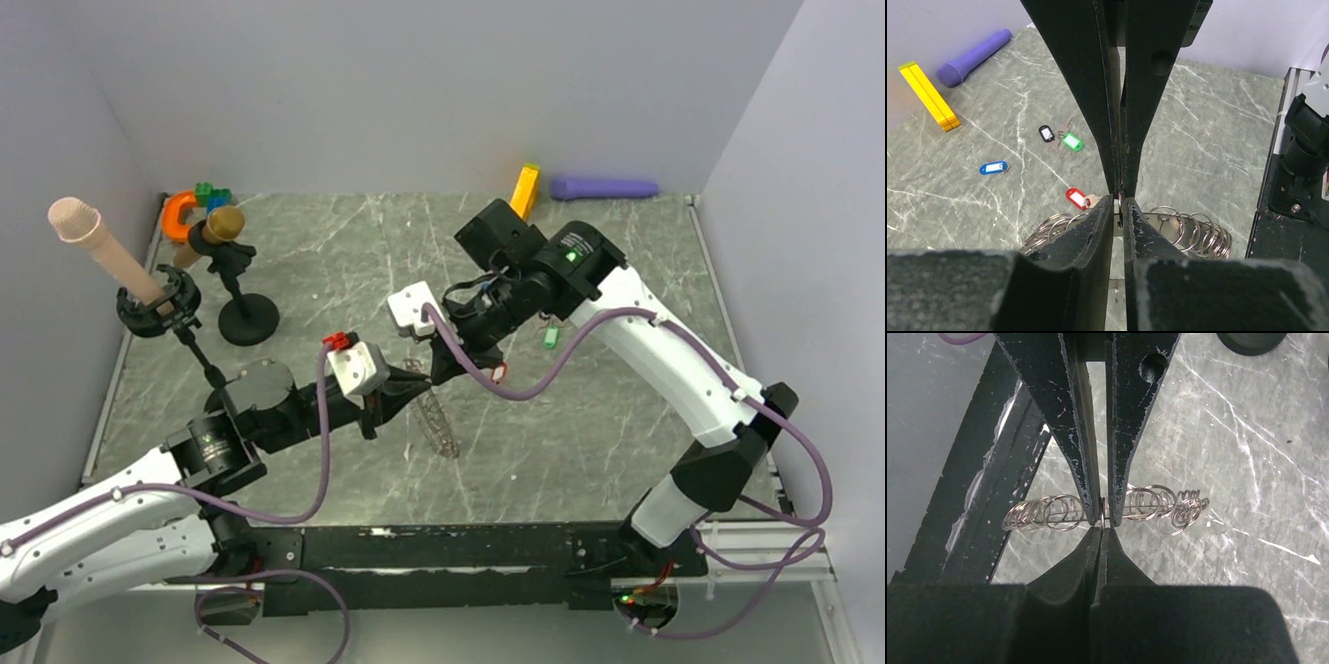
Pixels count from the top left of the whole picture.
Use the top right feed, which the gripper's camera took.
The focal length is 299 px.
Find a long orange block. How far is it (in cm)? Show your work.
Pixel: (929, 95)
Endpoints: (906, 63), (952, 127)
Span in pixels = √((952 - 906)² + (127 - 63)²) = 79 px
Physical span ≈ 14.6 cm
Depth = focal length × physical span / span in pixels = 299 × 14.6 / 79 = 55.3 cm
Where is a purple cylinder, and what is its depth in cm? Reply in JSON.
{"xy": [974, 57], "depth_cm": 70.7}
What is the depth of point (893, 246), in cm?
44.7
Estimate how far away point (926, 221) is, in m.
0.470
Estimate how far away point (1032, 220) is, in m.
0.463
